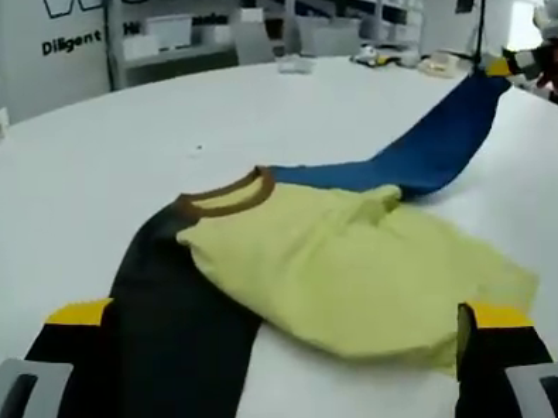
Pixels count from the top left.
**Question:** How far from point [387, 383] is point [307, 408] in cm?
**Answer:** 6.4 cm

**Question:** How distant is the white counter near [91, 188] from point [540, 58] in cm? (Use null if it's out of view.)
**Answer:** 70.2 cm

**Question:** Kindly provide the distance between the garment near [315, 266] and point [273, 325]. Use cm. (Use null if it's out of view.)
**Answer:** 6.9 cm

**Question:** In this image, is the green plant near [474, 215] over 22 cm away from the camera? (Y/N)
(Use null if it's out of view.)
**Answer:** null

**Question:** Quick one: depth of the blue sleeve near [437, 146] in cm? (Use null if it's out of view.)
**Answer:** 41.2 cm

